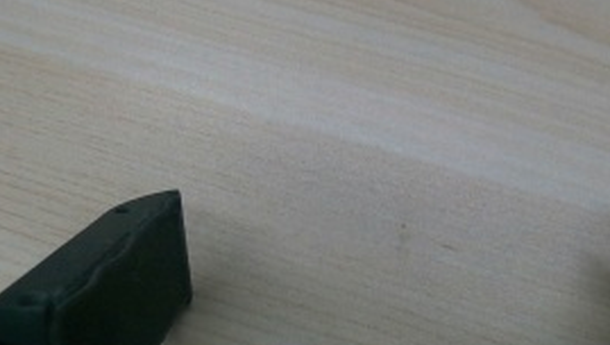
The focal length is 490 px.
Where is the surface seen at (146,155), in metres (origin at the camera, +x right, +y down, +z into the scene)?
(-0.037, -0.004, 0.123)

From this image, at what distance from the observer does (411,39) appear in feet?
0.430

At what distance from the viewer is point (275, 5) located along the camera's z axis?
142mm

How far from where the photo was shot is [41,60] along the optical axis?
5.55 inches

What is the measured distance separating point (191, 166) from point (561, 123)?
0.090 m

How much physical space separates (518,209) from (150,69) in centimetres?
9.9

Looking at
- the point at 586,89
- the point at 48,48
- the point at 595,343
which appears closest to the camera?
the point at 595,343

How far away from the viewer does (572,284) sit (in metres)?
0.096

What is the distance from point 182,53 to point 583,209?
108 mm

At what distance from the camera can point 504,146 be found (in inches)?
4.44

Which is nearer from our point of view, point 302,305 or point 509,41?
point 302,305

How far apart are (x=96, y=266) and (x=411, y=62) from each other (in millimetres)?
92

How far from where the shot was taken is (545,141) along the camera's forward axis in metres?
0.112

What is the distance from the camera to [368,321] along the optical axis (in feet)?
0.322

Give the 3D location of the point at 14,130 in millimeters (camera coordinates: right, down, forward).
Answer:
(-71, -10, 131)

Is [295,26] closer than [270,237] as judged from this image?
No

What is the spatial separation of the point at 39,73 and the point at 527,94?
127mm

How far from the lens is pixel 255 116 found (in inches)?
4.91

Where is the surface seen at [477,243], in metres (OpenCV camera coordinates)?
(0.037, 0.015, 0.103)

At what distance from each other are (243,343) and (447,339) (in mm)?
40

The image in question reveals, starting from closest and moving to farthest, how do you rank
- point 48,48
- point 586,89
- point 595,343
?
point 595,343
point 586,89
point 48,48

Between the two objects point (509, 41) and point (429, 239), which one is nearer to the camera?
point (429, 239)

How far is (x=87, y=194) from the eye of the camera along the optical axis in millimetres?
120
